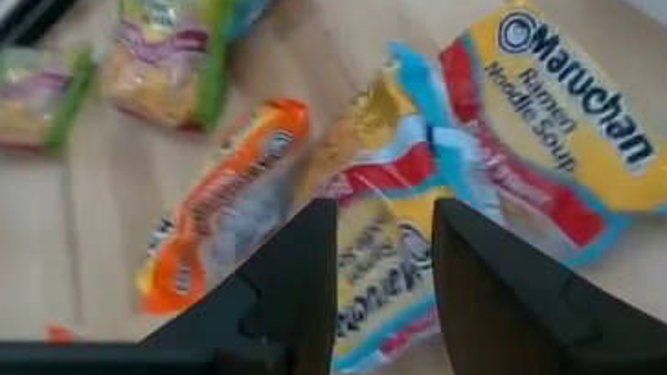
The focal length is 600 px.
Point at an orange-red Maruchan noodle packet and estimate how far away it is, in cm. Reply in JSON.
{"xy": [232, 212], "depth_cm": 30.0}
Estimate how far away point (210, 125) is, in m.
0.425
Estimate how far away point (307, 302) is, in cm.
6.8
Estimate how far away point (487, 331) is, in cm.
7.7
